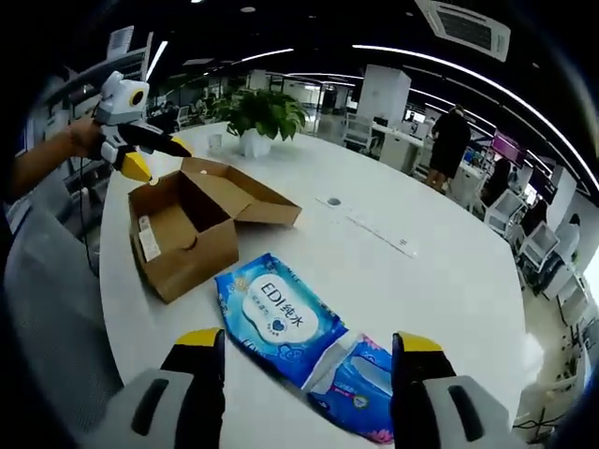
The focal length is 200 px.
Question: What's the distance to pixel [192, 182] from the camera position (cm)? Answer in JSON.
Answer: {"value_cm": 35.9}

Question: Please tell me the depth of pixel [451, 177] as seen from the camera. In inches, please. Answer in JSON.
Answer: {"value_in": 79.7}

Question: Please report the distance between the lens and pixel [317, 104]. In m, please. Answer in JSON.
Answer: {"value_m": 5.158}

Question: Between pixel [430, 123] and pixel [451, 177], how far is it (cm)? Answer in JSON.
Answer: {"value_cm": 351.6}

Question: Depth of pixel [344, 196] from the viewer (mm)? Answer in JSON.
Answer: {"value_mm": 567}

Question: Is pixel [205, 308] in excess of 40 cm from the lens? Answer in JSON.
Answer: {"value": false}

